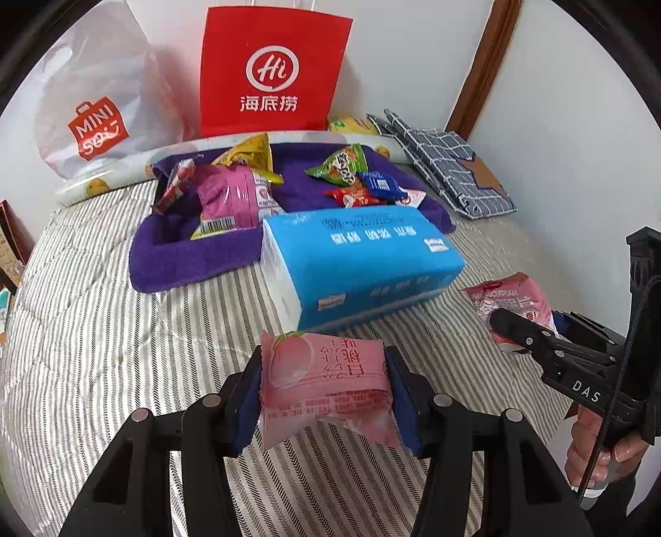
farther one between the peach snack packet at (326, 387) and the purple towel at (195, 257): purple towel
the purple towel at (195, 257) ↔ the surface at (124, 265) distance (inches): 3.8
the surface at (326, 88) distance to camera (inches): 13.1
